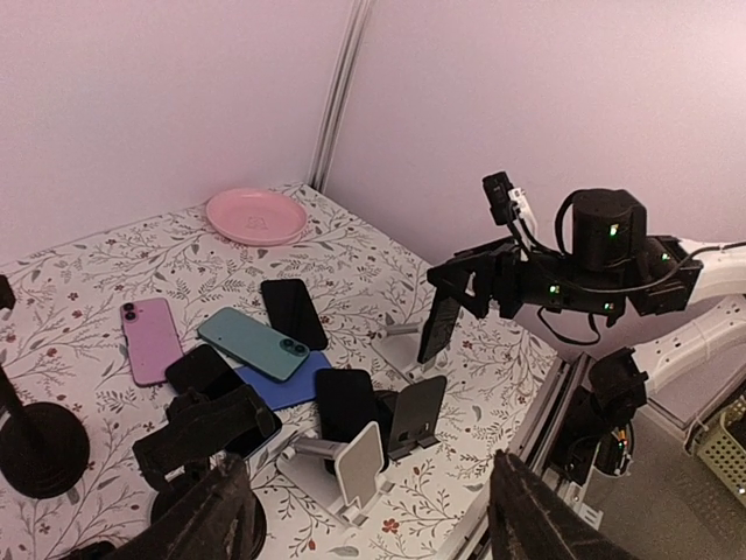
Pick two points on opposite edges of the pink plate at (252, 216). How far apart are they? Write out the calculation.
Real span ~ 19.5 cm
Edges: (206, 209), (305, 225)
Span in the image = sqrt((305 - 206)**2 + (225 - 209)**2) = 100 px
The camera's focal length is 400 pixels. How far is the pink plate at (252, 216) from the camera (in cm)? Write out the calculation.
Depth = focal length * real span / span in the image = 400 * 19.5 / 100 = 78.0 cm
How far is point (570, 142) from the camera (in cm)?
60.1
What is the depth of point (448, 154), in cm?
75.6
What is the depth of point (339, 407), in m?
0.45
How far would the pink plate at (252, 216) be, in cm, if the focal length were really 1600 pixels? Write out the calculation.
Depth = focal length * real span / span in the image = 1600 * 19.5 / 100 = 312.0 cm
